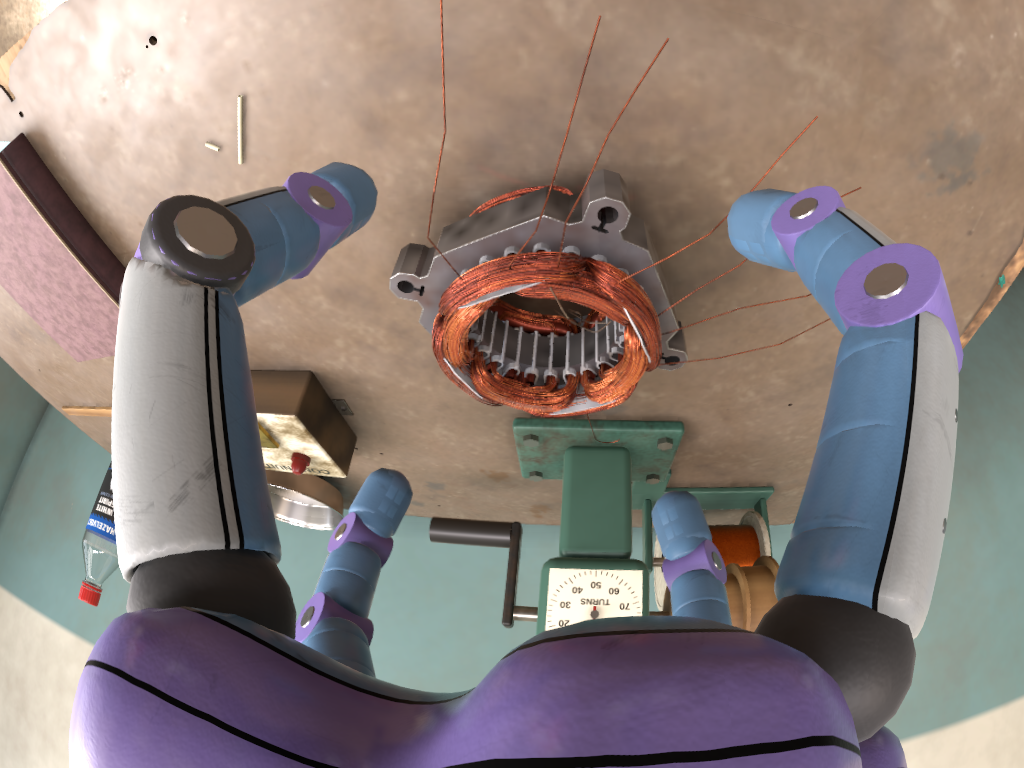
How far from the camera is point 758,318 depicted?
0.941 ft

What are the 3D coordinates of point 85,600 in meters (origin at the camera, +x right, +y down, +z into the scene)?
(-0.619, 0.314, 0.495)

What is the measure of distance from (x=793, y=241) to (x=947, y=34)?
0.569 ft

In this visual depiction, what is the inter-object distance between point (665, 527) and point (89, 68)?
369 mm

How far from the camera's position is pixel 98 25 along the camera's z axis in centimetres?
14.4

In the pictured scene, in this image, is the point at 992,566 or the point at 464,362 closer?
the point at 464,362

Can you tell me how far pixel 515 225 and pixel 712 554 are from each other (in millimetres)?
154

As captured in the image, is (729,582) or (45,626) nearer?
(729,582)

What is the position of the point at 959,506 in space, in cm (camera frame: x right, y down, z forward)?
(73.5, 20.1, 57.7)

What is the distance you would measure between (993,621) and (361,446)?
948 mm

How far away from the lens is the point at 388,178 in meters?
0.233

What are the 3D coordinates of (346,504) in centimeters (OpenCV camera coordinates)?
(-22.4, 16.3, 64.3)

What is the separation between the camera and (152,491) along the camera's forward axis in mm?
49

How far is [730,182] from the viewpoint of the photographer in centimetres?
21.4

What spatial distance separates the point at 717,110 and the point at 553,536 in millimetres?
573

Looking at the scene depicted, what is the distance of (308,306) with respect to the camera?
1.043 feet

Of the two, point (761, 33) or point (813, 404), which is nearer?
point (761, 33)

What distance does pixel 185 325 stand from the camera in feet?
0.203

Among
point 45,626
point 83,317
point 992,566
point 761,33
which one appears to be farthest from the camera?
point 45,626

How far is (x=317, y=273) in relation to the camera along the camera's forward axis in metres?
0.292

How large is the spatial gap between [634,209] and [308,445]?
0.311 m

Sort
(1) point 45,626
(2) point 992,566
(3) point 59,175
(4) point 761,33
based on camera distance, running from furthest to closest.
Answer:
(1) point 45,626
(2) point 992,566
(3) point 59,175
(4) point 761,33

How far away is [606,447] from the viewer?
1.332ft
